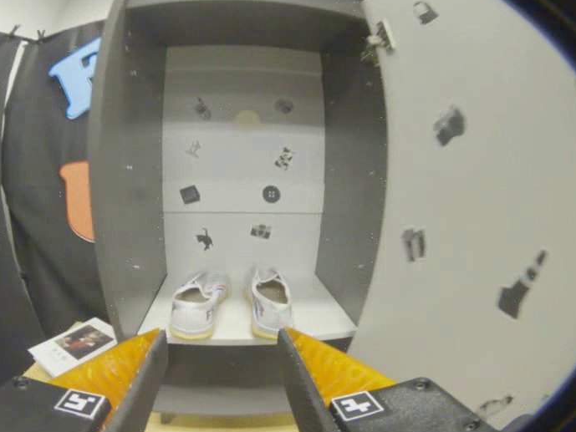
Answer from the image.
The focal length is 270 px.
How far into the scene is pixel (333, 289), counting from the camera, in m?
0.53 meters.
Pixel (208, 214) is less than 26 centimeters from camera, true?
no
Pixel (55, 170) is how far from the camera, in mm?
I'd say 679 millimeters.
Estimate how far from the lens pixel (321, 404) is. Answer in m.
Its depth is about 0.07 meters.
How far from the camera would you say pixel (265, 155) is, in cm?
It's about 56 centimeters away.
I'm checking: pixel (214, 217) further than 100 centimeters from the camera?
no
